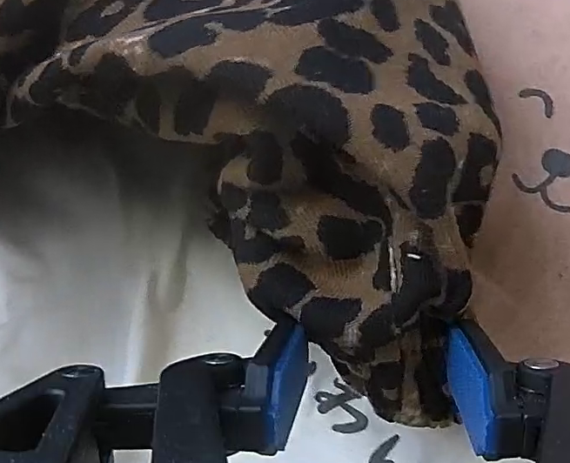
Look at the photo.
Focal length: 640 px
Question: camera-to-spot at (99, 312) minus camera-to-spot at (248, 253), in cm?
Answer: The spot at (99, 312) sits deeper in the scene than the spot at (248, 253), by 11.9 cm.

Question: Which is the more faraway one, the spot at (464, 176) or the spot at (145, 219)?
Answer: Between the spot at (464, 176) and the spot at (145, 219), the object deeper in the scene is the spot at (145, 219).

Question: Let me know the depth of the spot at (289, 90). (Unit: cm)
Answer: The range from the camera to the spot at (289, 90) is 12.6 cm.

